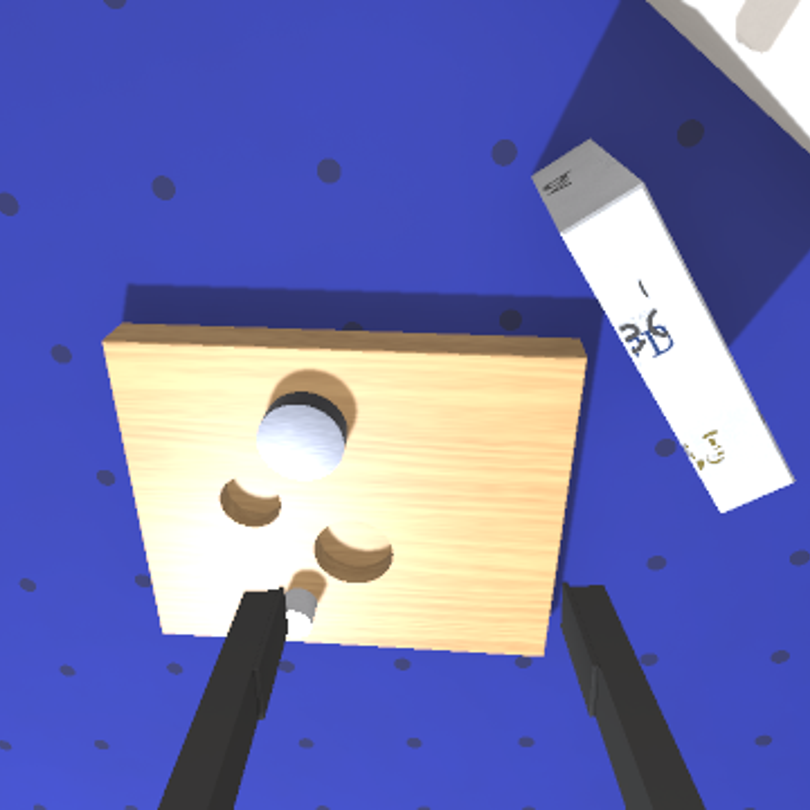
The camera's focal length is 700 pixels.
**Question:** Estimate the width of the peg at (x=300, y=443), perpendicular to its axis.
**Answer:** Approximately 33mm.

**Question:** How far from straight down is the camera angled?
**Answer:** Approximately 28°.

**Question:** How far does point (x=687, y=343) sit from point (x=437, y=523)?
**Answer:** Approximately 135mm.

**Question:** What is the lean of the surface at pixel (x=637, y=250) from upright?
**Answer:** Approximately 90°.

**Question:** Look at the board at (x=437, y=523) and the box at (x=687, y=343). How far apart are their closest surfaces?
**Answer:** Approximately 13mm.

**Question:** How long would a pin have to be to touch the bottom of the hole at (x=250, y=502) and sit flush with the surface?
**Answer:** Approximately 10mm.

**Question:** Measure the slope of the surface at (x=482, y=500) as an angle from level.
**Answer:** Approximately 0°.

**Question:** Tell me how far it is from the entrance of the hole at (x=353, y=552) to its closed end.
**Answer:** Approximately 11mm.

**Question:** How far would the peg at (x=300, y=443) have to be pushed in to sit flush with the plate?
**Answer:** Approximately 10mm.

